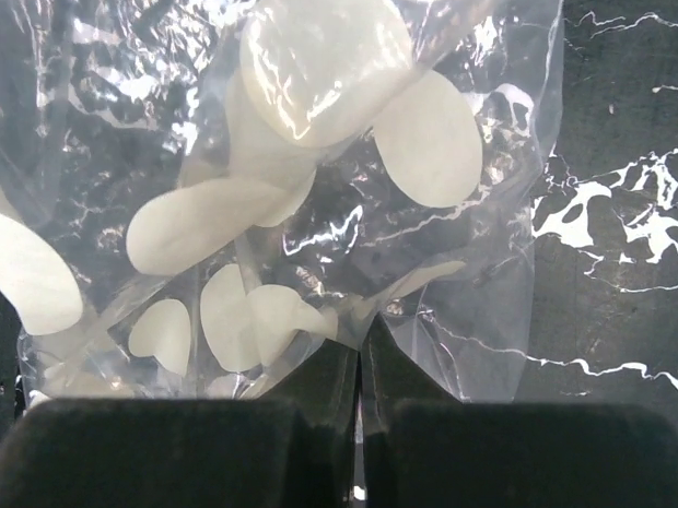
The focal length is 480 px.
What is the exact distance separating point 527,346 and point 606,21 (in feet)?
0.44

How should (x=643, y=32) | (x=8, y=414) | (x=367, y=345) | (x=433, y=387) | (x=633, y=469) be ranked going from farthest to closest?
1. (x=8, y=414)
2. (x=643, y=32)
3. (x=367, y=345)
4. (x=433, y=387)
5. (x=633, y=469)

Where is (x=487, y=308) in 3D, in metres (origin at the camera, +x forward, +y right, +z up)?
(0.198, 0.063, -0.023)

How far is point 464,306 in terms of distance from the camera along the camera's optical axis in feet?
0.65

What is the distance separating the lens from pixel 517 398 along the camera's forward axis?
206 millimetres

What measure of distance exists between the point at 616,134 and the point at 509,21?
63mm

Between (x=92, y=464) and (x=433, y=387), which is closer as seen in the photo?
(x=92, y=464)

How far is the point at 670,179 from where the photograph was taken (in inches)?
7.13

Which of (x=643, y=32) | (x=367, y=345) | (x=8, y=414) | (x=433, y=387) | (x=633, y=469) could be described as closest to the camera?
(x=633, y=469)

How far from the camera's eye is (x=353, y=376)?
9.3 cm

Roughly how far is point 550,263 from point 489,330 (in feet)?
0.12

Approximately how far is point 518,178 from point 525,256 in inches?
1.31

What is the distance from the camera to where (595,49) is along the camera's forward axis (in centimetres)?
17.8

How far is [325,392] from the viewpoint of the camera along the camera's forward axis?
0.269ft

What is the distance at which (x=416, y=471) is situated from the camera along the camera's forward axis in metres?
0.03

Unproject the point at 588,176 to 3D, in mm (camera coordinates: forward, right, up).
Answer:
(186, 101, 31)

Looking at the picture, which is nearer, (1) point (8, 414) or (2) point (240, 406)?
(2) point (240, 406)

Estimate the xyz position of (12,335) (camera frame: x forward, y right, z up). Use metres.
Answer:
(0.245, -0.164, -0.041)

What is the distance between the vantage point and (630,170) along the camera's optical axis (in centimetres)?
18.3

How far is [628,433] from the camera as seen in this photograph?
0.103 feet

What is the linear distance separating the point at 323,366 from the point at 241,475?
0.216 ft

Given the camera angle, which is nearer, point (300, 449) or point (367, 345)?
point (300, 449)

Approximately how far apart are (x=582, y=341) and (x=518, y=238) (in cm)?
5.3
